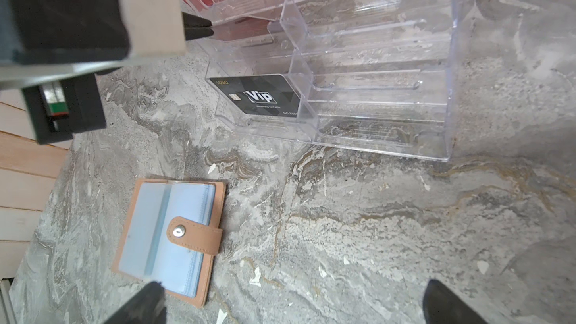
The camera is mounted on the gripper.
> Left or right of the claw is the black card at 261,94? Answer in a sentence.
With respect to the fingers, the black card at 261,94 is located on the left.
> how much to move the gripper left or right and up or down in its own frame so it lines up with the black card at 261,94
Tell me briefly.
It's 1.2 in to the left and 1.0 in up.
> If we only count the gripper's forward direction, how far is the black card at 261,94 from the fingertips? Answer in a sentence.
Along where the gripper points, the separation between its tips and the black card at 261,94 is 5.8 in.
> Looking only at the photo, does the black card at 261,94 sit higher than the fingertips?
Yes.
